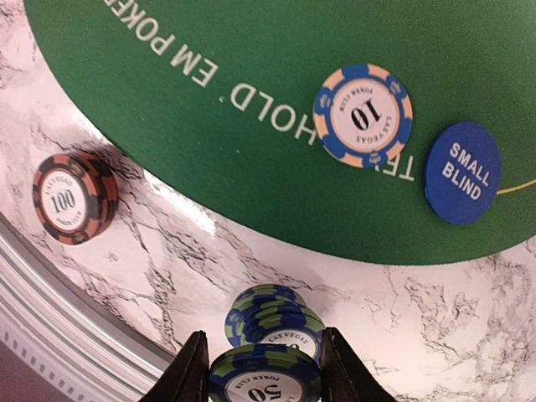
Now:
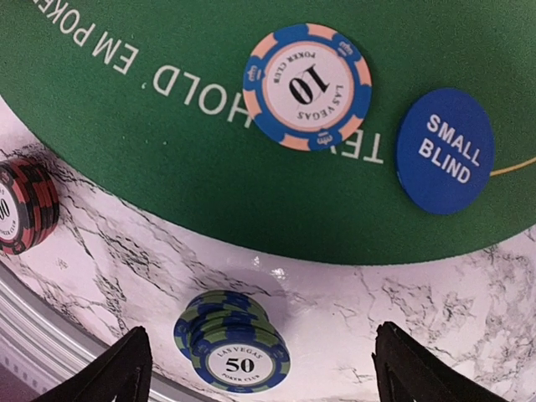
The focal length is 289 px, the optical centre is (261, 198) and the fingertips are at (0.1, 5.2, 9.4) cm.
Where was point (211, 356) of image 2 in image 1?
[262, 342]
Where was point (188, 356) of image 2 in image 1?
[235, 344]
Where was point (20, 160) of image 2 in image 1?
[85, 154]
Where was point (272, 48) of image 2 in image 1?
[340, 82]
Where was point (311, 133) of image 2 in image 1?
[365, 153]
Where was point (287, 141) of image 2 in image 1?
[346, 158]
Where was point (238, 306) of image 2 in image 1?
[288, 298]
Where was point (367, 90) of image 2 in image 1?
[409, 122]
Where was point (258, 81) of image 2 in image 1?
[327, 108]
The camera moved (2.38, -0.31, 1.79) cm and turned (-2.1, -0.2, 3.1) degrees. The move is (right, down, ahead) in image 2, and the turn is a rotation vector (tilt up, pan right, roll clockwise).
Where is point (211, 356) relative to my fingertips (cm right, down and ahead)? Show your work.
Same point in image 1: (262, 342)
Lens distortion: too large to triangulate
Estimated depth ≈ 9.9 cm
Right of the camera ≈ -1.9 cm
Down from the camera ≈ 6.1 cm
Offset = (right, down, depth) − fingertips = (-1.9, 6.1, 9.9) − (0.1, 5.2, 9.4) = (-2.0, 0.9, 0.5) cm
Between the fingers? maybe
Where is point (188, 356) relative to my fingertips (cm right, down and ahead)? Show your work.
Same point in image 1: (235, 344)
Lens distortion: too large to triangulate
Estimated depth ≈ 11.3 cm
Right of the camera ≈ -3.3 cm
Down from the camera ≈ 7.0 cm
Offset = (right, down, depth) − fingertips = (-3.3, 7.0, 11.3) − (0.1, 5.2, 9.4) = (-3.4, 1.8, 1.9) cm
Between the fingers? no
